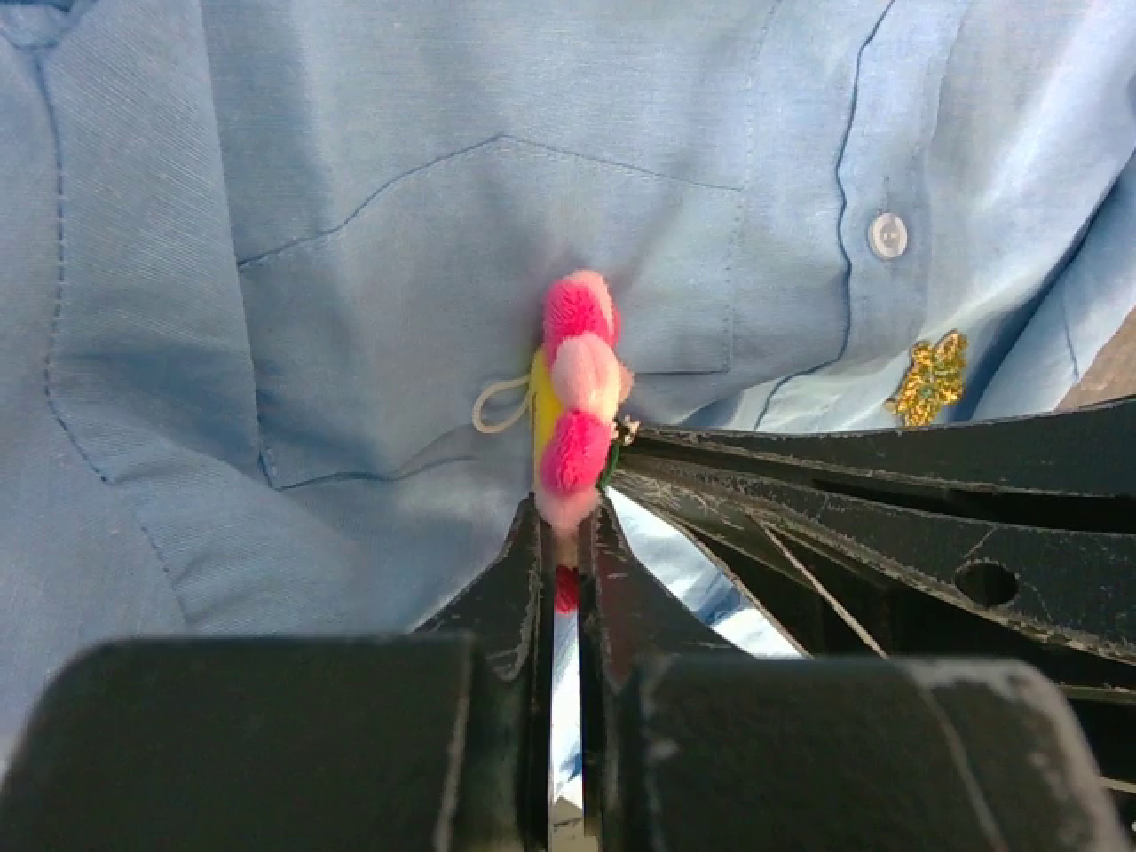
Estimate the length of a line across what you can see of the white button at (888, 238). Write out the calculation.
Physical size ~ 1.3 cm
Edges: (888, 213), (888, 258)
Size in pixels = 258 - 213 = 45 px
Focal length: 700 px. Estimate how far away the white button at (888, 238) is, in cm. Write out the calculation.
Depth = focal length * physical size / size in pixels = 700 * 1.3 / 45 = 20.2 cm
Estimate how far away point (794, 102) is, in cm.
16.2
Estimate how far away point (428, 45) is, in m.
0.12
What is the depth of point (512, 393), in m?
0.16
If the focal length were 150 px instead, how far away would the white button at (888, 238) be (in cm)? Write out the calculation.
Depth = focal length * physical size / size in pixels = 150 * 1.3 / 45 = 4.3 cm
